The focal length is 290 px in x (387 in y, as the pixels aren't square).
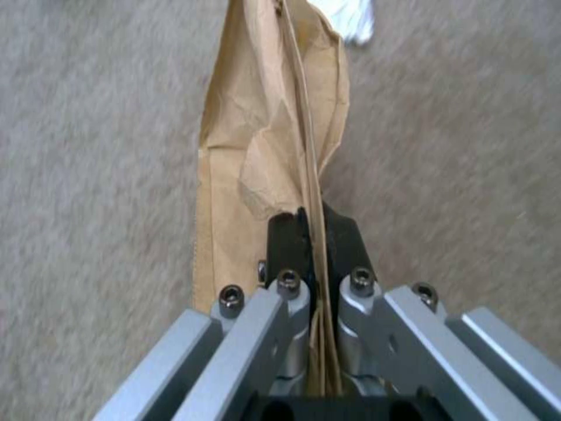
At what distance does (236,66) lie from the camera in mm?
171

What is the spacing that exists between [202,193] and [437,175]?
0.152m

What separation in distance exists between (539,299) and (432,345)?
5.26 inches

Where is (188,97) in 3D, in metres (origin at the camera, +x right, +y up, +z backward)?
(-0.077, 0.070, -0.229)

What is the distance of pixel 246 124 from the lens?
171mm

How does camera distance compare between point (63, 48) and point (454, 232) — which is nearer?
point (454, 232)

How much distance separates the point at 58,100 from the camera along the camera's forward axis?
24.8 centimetres

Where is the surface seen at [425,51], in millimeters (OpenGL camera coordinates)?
(112, 94, -219)

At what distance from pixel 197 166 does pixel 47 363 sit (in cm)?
12.7

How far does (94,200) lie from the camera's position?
0.204m

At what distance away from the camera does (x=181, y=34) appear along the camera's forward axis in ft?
0.850

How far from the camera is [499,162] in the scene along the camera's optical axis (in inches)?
7.11

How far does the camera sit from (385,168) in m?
0.187

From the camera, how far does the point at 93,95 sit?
0.801ft

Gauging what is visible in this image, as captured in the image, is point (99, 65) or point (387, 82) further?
point (99, 65)

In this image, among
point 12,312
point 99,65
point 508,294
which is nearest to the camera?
point 508,294

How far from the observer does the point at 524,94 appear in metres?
0.197

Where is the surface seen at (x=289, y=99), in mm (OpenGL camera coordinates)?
(3, 39, -133)

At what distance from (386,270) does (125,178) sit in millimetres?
187

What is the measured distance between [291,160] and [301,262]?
45mm

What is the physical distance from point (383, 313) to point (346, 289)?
14mm

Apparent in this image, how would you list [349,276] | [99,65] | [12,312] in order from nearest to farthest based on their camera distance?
[349,276] → [12,312] → [99,65]
